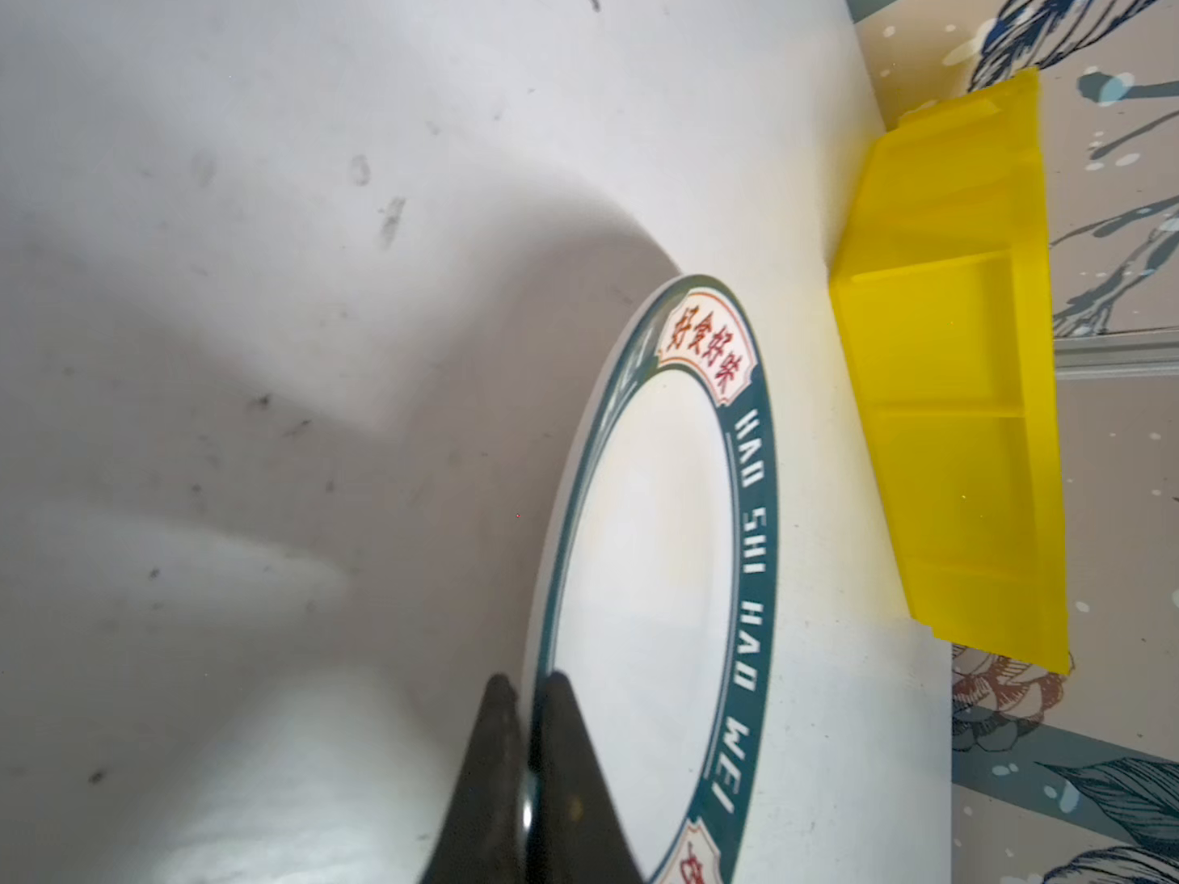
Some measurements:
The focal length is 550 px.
What would the yellow plastic bin measure tip to tip? Reply in plain English.
The longest visible dimension of the yellow plastic bin is 40.5 centimeters.

Hey, which is nearer the camera, the yellow plastic bin or the plate? Reply in plain English.
Between the yellow plastic bin and the plate, the lens is nearest to the plate.

